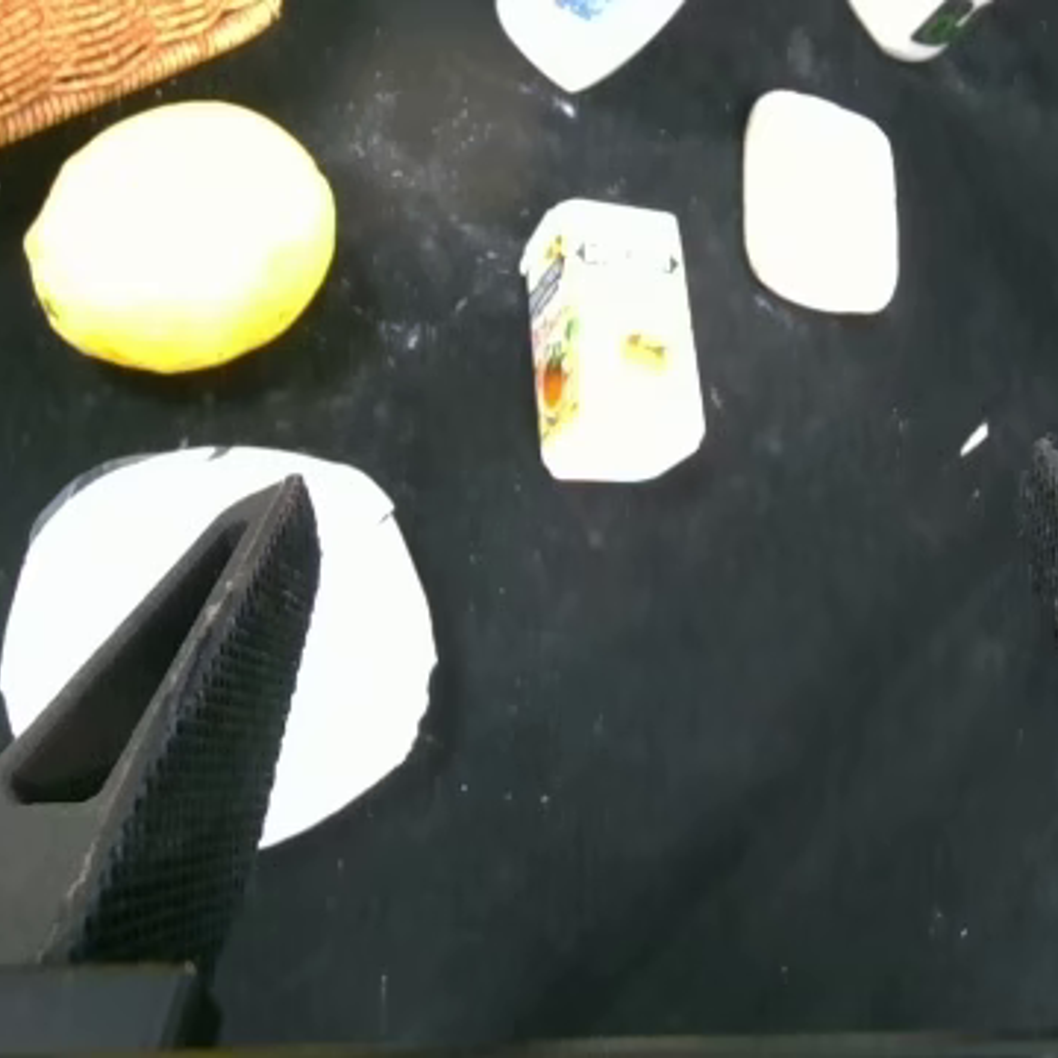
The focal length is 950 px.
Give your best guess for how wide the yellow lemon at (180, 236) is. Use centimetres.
7.7 centimetres

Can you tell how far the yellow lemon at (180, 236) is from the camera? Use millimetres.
235 millimetres

